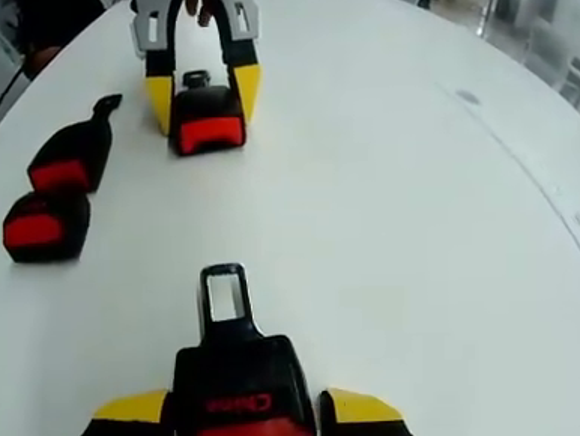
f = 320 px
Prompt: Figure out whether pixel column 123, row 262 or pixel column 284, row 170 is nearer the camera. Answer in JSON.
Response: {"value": "pixel column 123, row 262"}

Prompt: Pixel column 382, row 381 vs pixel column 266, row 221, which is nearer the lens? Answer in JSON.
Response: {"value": "pixel column 382, row 381"}

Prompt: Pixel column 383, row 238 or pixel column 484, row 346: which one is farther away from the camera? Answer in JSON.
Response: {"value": "pixel column 383, row 238"}

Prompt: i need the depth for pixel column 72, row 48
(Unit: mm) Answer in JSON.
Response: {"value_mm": 495}

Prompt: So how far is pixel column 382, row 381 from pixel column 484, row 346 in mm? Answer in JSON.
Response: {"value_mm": 71}

